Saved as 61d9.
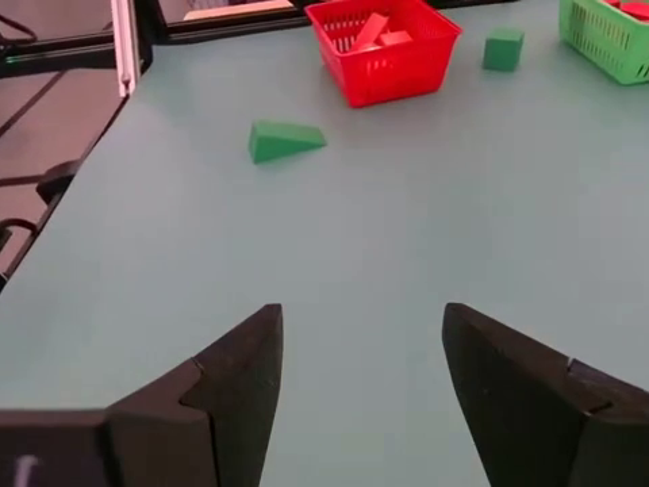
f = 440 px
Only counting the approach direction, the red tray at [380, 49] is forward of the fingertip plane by 0.300 m.
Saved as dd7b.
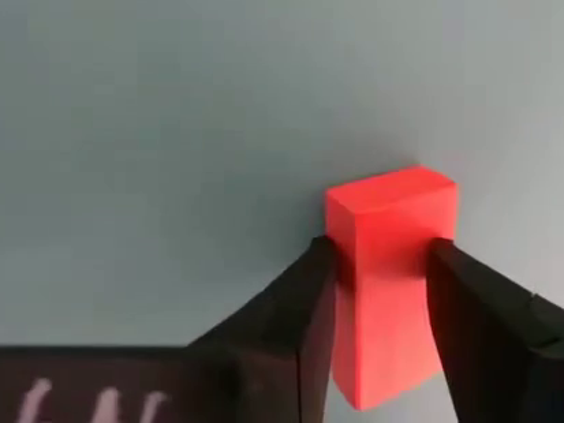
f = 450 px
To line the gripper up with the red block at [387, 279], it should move 0.001 m right and 0.000 m down.
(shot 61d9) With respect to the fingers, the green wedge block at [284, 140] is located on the left.
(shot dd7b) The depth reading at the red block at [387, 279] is 0.100 m.
